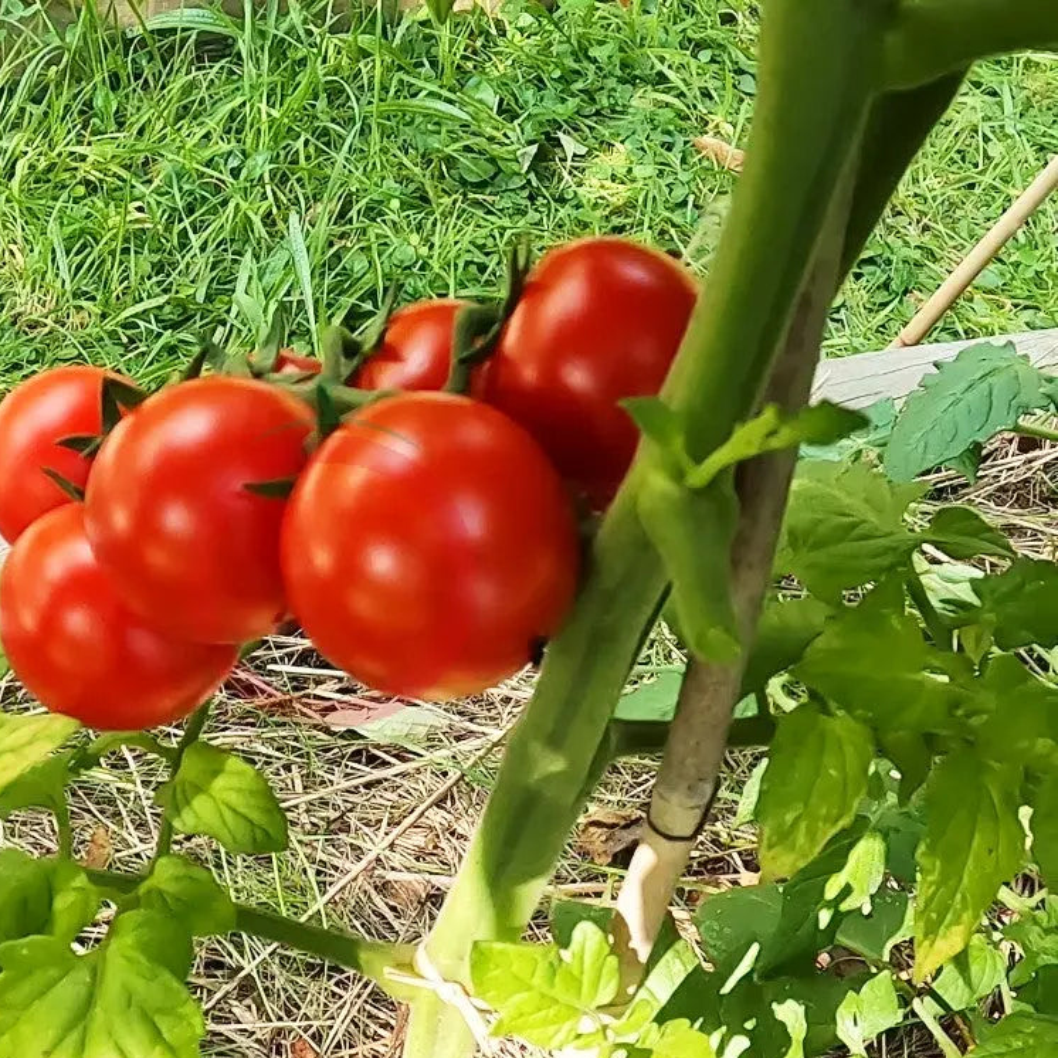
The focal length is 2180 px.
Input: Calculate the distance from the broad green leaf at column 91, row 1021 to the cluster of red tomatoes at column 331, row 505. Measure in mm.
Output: Around 98 millimetres.
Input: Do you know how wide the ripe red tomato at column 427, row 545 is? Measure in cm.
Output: Around 4.4 centimetres.
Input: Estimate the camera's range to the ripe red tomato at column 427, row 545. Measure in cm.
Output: Around 32.9 centimetres.
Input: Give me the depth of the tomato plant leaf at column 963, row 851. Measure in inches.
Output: Around 13.9 inches.
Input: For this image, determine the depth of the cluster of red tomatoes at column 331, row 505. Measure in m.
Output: Around 0.329 metres.
